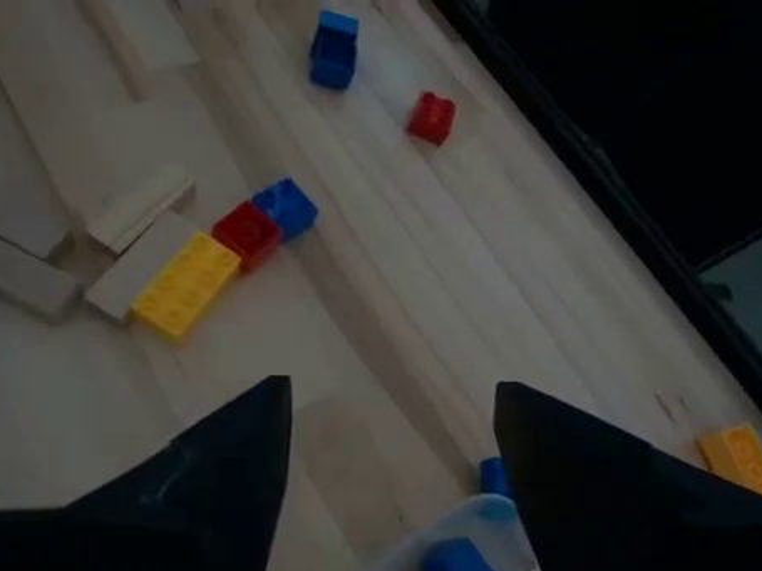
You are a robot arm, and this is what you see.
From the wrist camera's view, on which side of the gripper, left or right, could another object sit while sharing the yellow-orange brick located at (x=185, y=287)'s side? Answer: left
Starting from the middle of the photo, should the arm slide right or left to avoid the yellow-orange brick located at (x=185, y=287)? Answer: right
